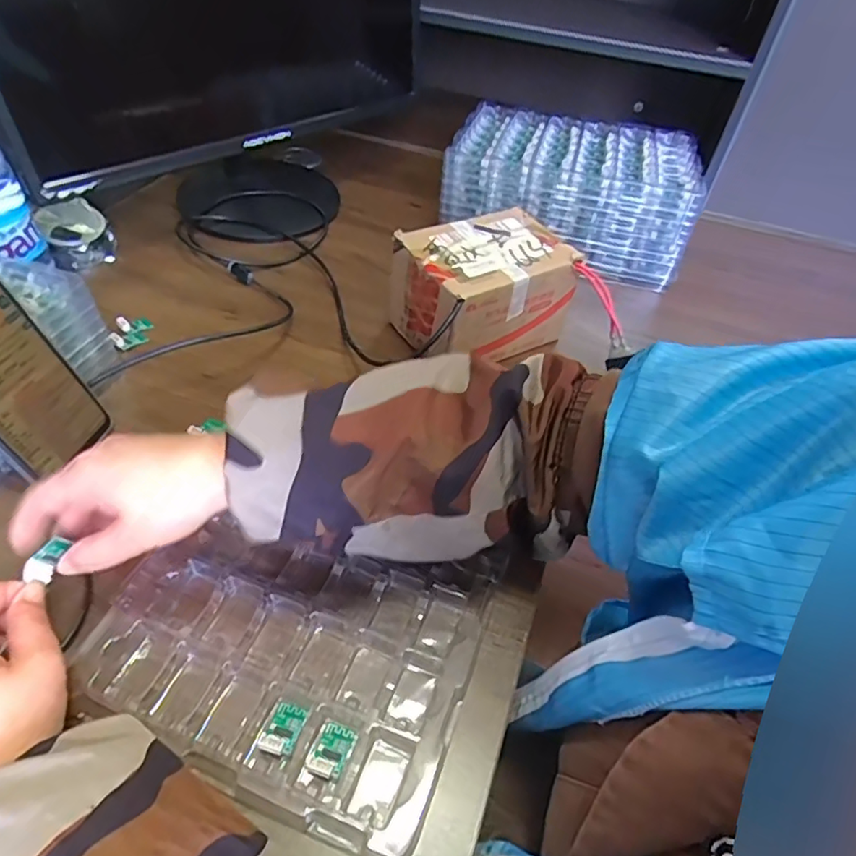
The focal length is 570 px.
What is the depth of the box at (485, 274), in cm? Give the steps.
Endpoints: (389, 281), (577, 281)
Physical size ~ 17.5 cm
Apparent size = 577 - 389 = 188 px
Depth = focal length * physical size / apparent size = 570 * 17.5 / 188 = 53.1 cm
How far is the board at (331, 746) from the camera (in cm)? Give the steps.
Endpoints: (344, 724), (318, 777)
Physical size ~ 3.1 cm
Apparent size = sqrt((344 - 318)**2 + (777 - 724)**2) = 59 px
Depth = focal length * physical size / apparent size = 570 * 3.1 / 59 = 29.9 cm
